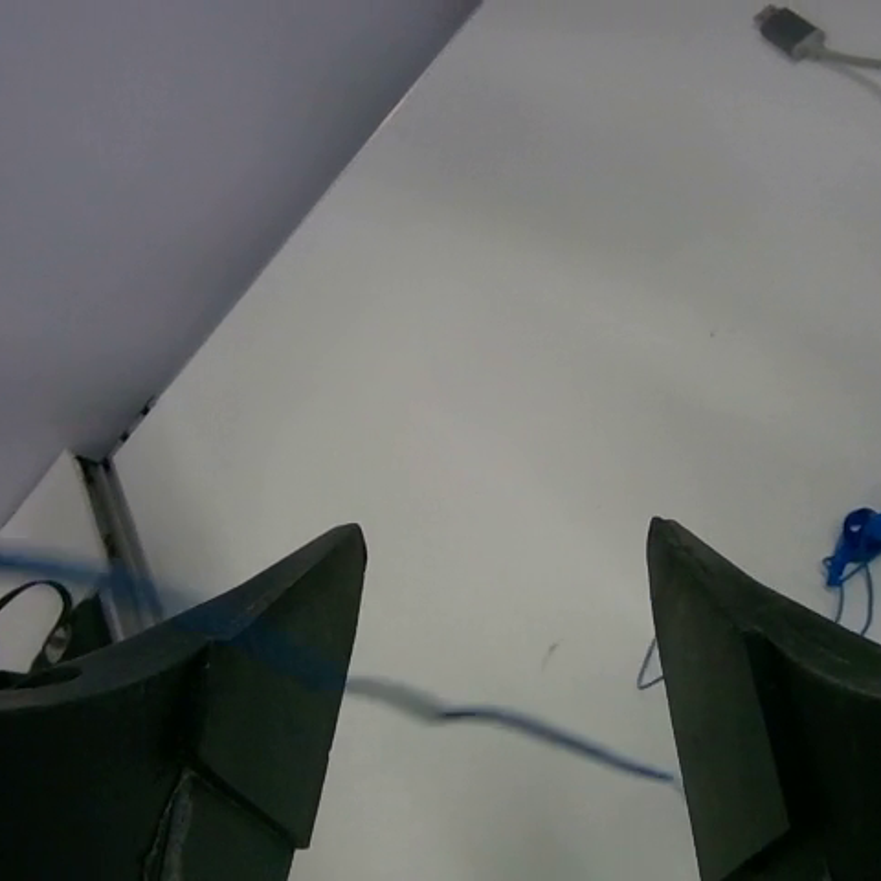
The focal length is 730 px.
Is the headphones at [870, 533] a place that the plug at [793, 35] reaches by moving closer to the camera or farther from the camera?
closer

The headphones at [870, 533] stays where it is. Does the plug at [793, 35] need to move up or down in the image to get there?
down

Would translating the gripper in the image's +x direction increase its horizontal distance from the plug at [793, 35]?
No

Judging by the photo, are the gripper fingertips left of the headphones at [870, 533] or right of it?
left

